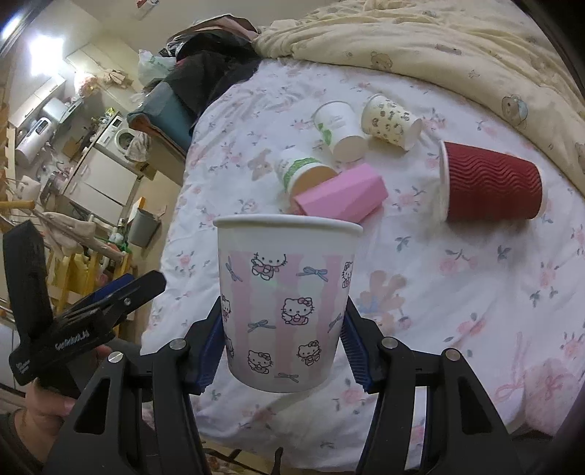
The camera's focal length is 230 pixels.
1. Suppose a leash fixed at the camera lets a toy go as far as the green-print cup at 299,172 at most. Could the toy get to the Hello Kitty cup at 285,268?
A) yes B) no
A
2. If you index the photo as a matrix with rows counted from the top, does the green-print cup at 299,172 sit in a later row than the Hello Kitty cup at 285,268?
A) no B) yes
A
